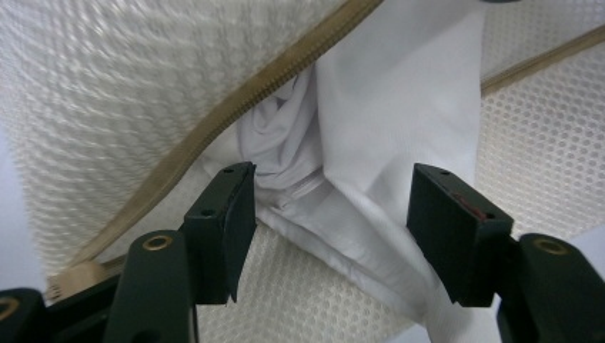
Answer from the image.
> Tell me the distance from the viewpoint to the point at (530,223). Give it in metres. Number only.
0.136
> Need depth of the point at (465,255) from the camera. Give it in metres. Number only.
0.070
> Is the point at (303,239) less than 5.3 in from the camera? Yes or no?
Yes
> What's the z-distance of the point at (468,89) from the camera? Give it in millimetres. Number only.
123
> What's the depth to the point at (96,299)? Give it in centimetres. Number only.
6.1
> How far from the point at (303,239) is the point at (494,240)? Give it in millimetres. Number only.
59
